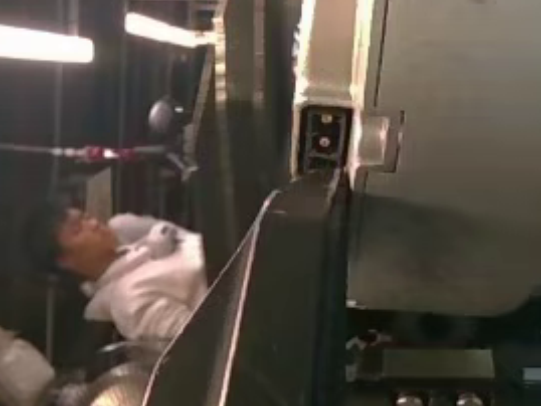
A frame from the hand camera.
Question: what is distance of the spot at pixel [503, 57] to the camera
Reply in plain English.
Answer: About 0.081 m.

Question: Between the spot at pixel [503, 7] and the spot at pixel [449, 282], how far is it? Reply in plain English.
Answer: Approximately 0.034 m.

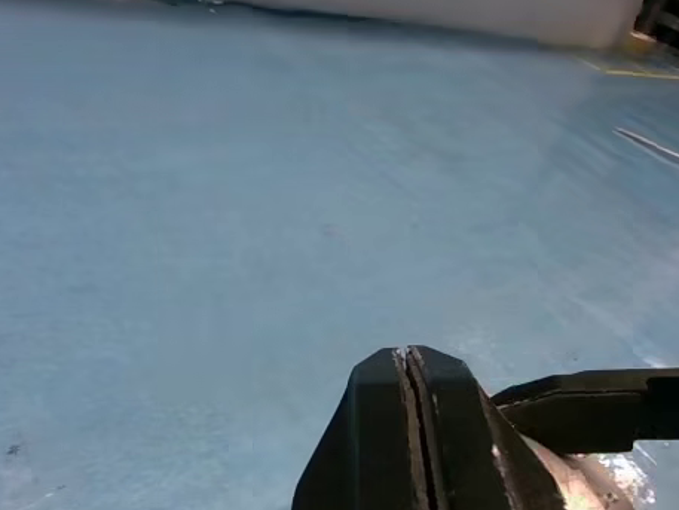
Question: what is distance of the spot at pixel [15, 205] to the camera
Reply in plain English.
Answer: About 0.260 m.

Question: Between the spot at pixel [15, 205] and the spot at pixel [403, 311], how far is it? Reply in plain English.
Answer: Approximately 0.186 m.

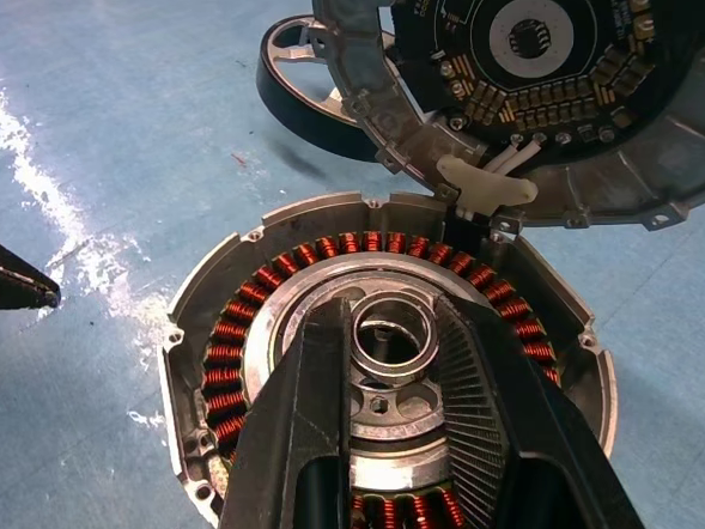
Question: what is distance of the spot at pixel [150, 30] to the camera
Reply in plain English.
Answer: About 0.302 m.

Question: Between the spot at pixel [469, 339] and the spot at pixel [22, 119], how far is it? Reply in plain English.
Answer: Approximately 0.255 m.

